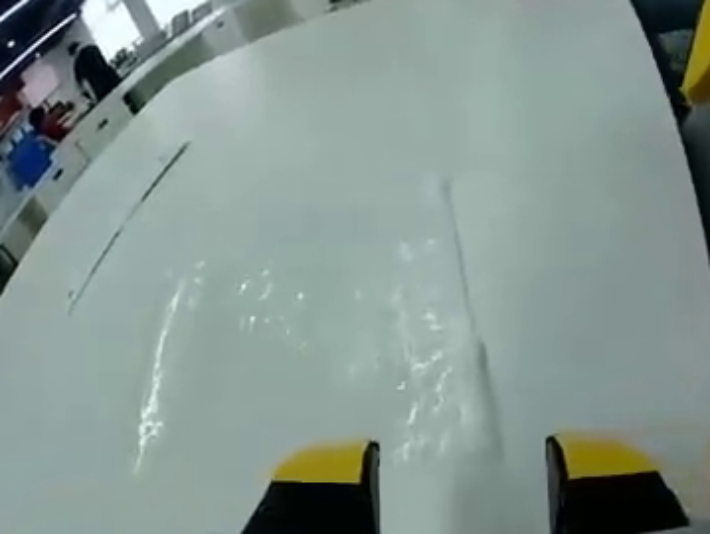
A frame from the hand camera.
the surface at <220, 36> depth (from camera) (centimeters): 261.4
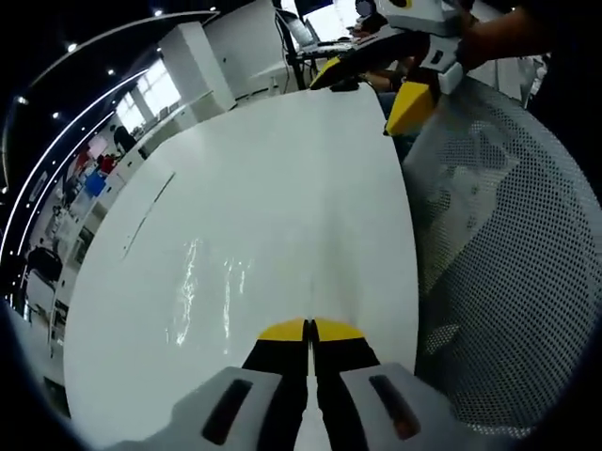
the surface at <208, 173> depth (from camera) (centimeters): 41.1
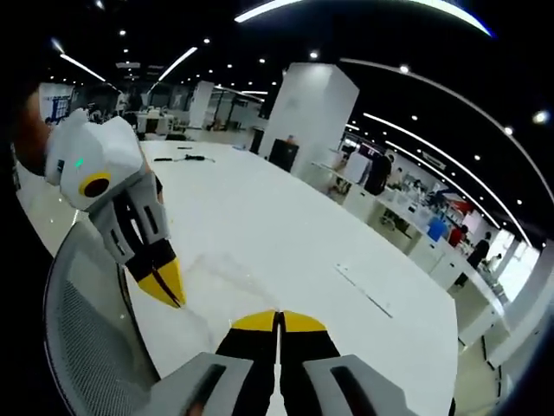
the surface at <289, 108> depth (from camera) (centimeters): 230.2
